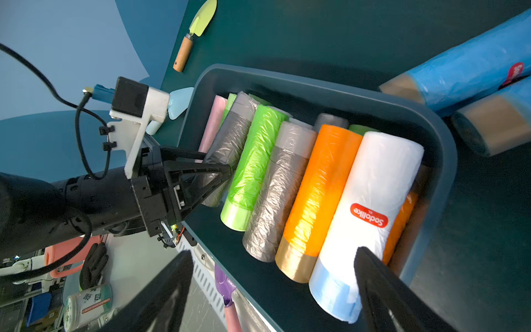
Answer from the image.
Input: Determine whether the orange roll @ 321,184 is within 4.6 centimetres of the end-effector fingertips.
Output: no
